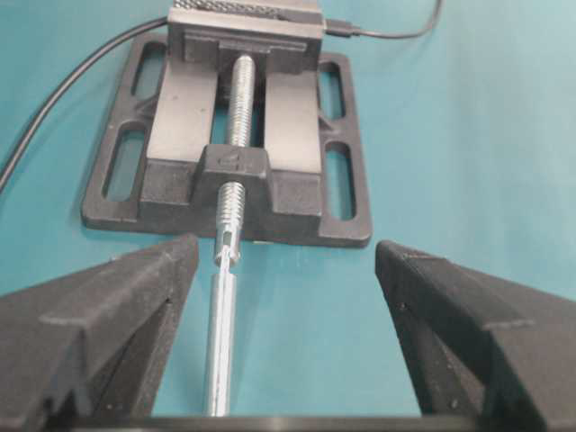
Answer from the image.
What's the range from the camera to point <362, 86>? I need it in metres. 0.442 metres
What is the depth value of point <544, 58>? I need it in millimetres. 503 millimetres
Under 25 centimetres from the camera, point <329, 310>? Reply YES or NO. NO
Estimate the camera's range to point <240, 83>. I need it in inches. 14.1 inches
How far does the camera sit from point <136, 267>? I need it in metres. 0.123 metres
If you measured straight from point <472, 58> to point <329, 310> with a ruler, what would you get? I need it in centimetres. 29.2 centimetres
